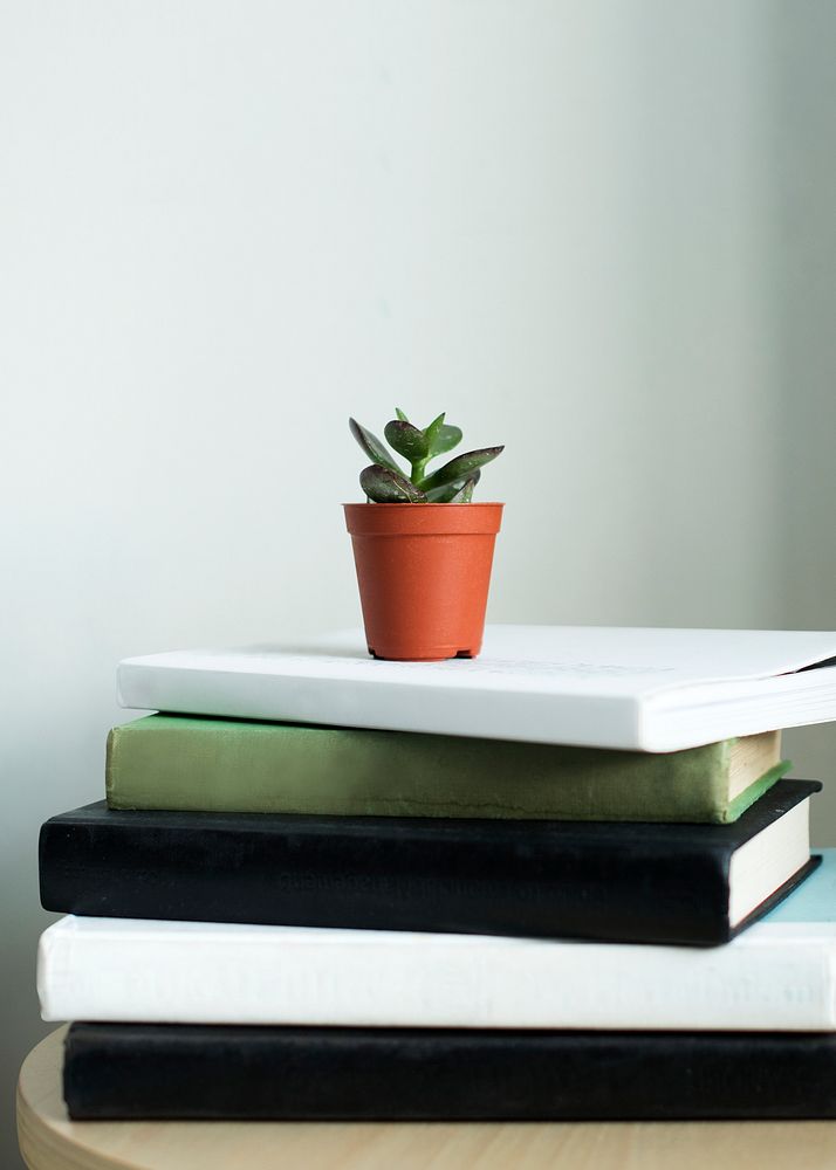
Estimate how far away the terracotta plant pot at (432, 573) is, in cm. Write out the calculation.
Edges: (343, 514), (503, 514)
Real span ≈ 8.4 cm
Span in the image = 503 - 343 = 160 px
Focal length ≈ 1310 px
Distance from the camera = focal length * real span / span in the image = 1310 * 8.4 / 160 = 68.8 cm
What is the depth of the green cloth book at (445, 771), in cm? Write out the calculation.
Edges: (105, 763), (776, 780)
Real span ≈ 31.6 cm
Span in the image = sqrt((776 - 105)^2 + (780 - 763)^2) = 671 px
Distance from the camera = focal length * real span / span in the image = 1310 * 31.6 / 671 = 61.7 cm
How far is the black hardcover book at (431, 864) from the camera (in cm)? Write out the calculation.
Edges: (39, 889), (810, 864)
Real span ≈ 34.9 cm
Span in the image = sqrt((810 - 39)^2 + (889 - 864)^2) = 771 px
Distance from the camera = focal length * real span / span in the image = 1310 * 34.9 / 771 = 59.3 cm
